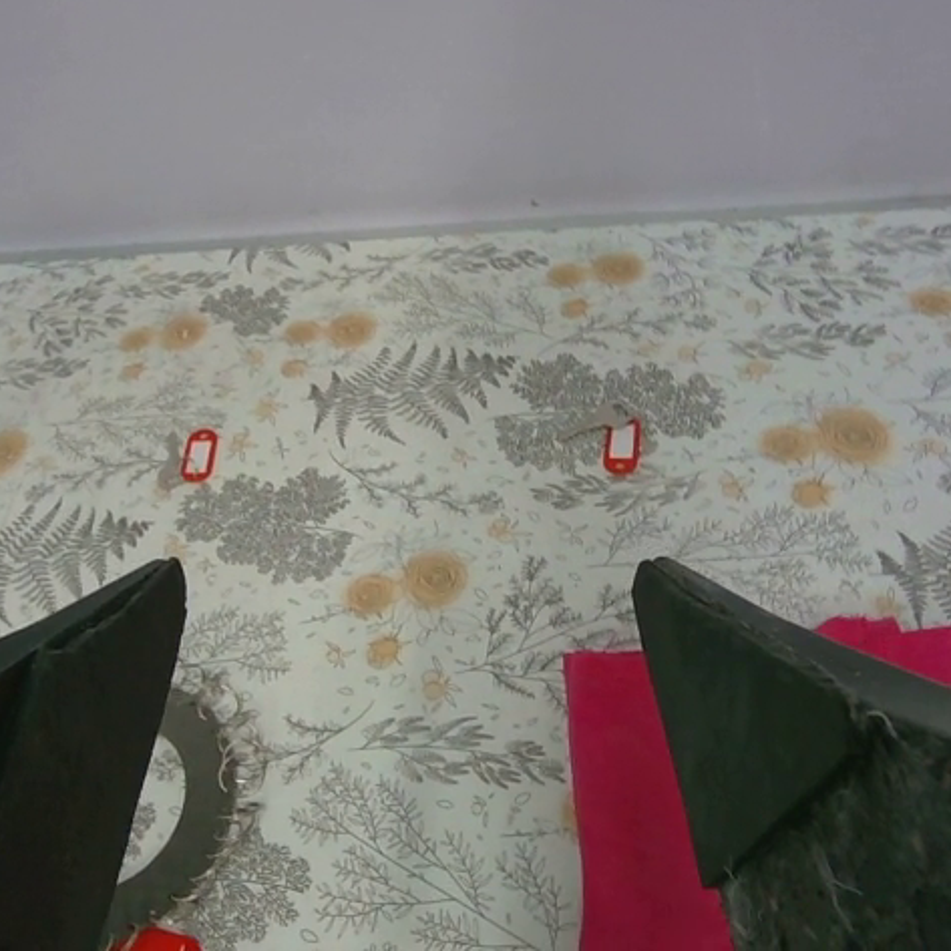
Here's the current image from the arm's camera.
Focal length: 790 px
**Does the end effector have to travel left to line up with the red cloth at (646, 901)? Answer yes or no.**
no

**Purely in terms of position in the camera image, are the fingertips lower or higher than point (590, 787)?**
higher

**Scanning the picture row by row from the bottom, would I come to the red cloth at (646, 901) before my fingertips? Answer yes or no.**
yes

